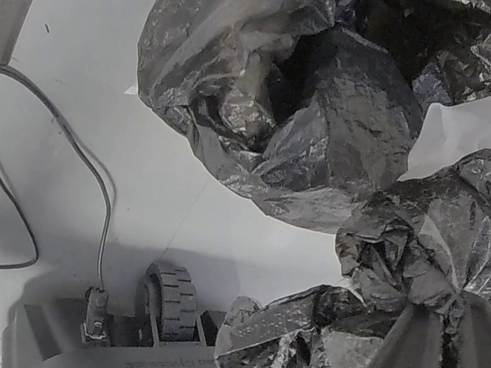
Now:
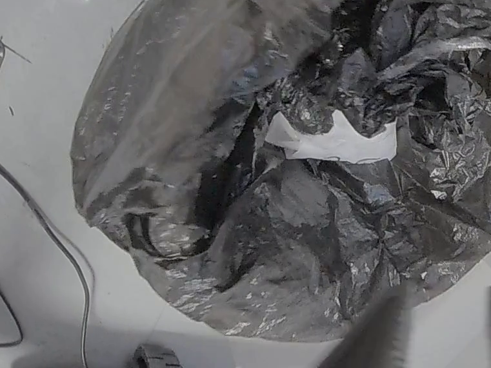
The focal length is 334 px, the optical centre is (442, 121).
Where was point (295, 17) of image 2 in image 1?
out of view
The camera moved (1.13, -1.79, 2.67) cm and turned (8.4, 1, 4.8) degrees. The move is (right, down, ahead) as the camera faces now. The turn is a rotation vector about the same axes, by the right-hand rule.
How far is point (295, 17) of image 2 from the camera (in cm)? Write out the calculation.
In image 1: out of view, so can't triangulate
Depth ≈ 9.4 cm
